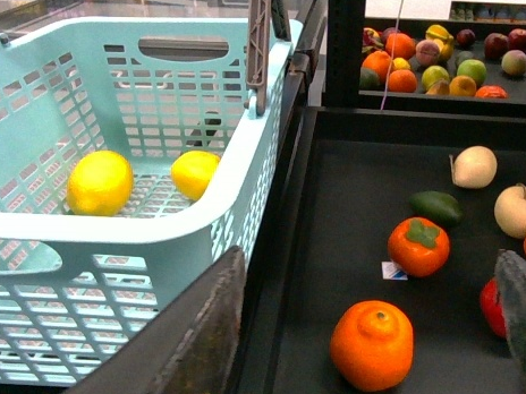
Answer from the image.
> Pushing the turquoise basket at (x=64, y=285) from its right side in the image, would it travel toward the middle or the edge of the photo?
the edge
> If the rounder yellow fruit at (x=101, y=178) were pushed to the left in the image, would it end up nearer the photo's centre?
no
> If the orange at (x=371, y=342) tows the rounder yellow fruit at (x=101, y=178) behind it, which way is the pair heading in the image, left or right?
right
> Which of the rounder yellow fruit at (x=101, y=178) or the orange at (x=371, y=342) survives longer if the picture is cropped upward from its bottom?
the rounder yellow fruit
